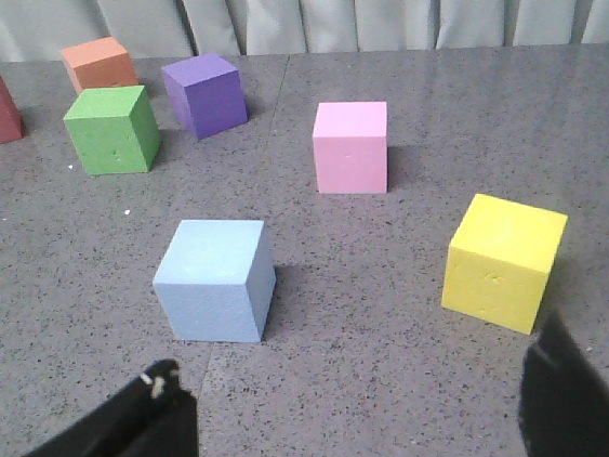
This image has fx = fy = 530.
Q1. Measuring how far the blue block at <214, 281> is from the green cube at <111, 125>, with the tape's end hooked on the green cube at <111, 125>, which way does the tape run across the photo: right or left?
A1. right

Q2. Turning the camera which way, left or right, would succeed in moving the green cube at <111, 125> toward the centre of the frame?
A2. left

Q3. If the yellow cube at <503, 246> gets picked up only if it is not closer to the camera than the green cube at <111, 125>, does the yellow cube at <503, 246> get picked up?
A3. no

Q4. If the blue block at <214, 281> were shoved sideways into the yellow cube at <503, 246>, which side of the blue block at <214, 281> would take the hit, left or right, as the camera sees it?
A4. right

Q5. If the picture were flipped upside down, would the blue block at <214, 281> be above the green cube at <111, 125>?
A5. yes

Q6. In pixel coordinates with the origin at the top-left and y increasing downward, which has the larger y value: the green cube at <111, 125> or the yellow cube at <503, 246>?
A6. the yellow cube

